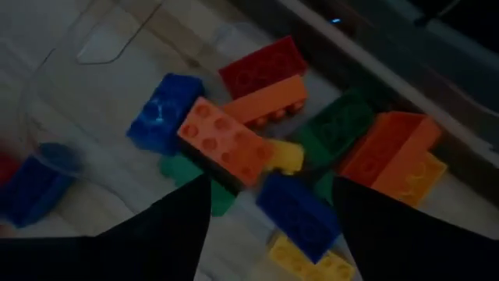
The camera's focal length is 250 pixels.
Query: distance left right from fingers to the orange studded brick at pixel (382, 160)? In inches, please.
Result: 3.2 inches to the right or so.
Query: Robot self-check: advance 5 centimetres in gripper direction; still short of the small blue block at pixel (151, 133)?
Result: Yes
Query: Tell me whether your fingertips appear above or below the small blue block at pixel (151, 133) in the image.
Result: In the image, the fingertips are below the small blue block at pixel (151, 133).
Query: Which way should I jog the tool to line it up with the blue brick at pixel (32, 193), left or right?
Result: I'd say left.
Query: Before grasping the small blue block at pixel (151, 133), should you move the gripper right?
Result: No
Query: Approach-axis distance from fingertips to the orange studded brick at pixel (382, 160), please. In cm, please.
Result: 6.7 centimetres or so.
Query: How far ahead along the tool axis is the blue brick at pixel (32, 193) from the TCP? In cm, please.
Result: 8.8 centimetres in the pointing direction.
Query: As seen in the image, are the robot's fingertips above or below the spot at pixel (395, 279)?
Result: The robot's fingertips appear above the spot at pixel (395, 279) in the image.
